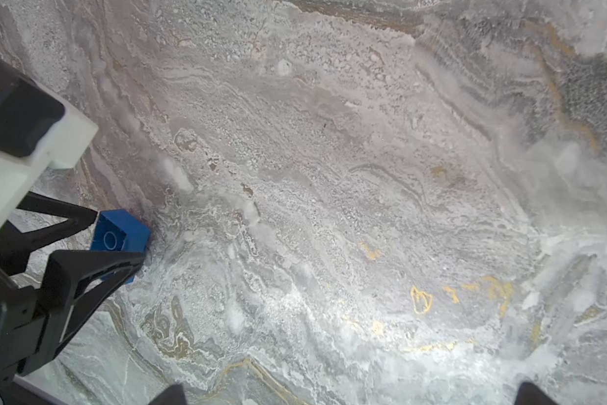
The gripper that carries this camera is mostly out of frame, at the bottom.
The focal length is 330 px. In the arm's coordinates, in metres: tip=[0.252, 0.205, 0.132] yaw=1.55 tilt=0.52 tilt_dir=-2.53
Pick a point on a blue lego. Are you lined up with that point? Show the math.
Blue lego: pixel (121, 234)
Going straight down, the gripper lands at: (405, 287)
Gap right in the picture ≈ -0.216 m
Gap up in the picture ≈ 0.027 m
Picture right, in the arm's axes = (cos(yaw), sin(yaw)) = (cos(1.55), sin(1.55)) = (0.021, 1.000)
Picture up, in the arm's axes = (-sin(yaw), cos(yaw)) = (-1.000, 0.021)
Move = gap right · picture right + gap up · picture up = -0.216 · (0.021, 1.000) + 0.027 · (-1.000, 0.021) = (-0.032, -0.215) m
New position = tip + move = (0.252, 0.205) + (-0.032, -0.215) = (0.220, -0.010) m
Length of the move = √((-0.032)² + (-0.215)²) = 0.217 m
Lined up (within 0.02 m)? 0.217 ≥ 0.02, so no
